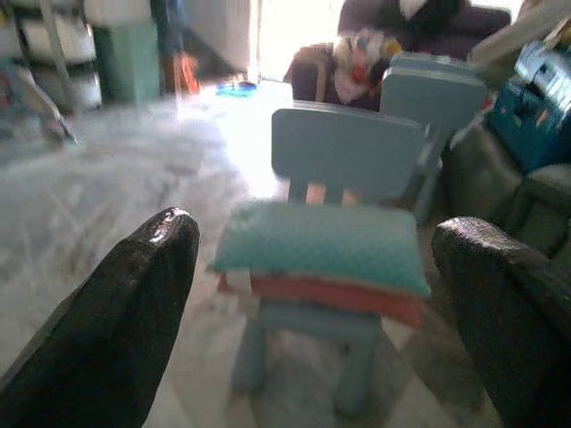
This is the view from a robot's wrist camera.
the surface at column 185, row 239 z distance from camera	9.0 cm
extra depth of the surface at column 177, row 396 over the surface at column 417, row 294	19.2 cm
the surface at column 292, row 413 to the surface at column 185, row 239 straight line	94.6 cm
the surface at column 261, row 359 depth value	89.5 cm
the surface at column 150, row 354 / the surface at column 177, row 396 distance	97.6 cm
